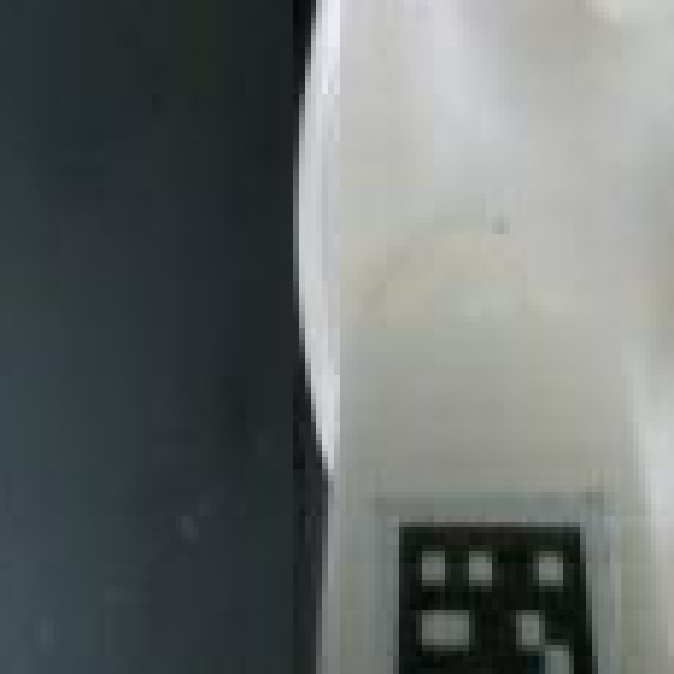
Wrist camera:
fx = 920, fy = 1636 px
The scene depth at the seat located at 454,219 is 15.1 cm.
The picture puts the spot at pixel 600,284 at a depth of 15.2 cm.
The real-world distance between the spot at pixel 671,565 and the seat located at 454,219 is approximately 5.3 cm.
The scene depth at the spot at pixel 225,219 is 15.3 cm.
The spot at pixel 600,284 lies at a distance from the spot at pixel 155,430 of about 7.6 cm.
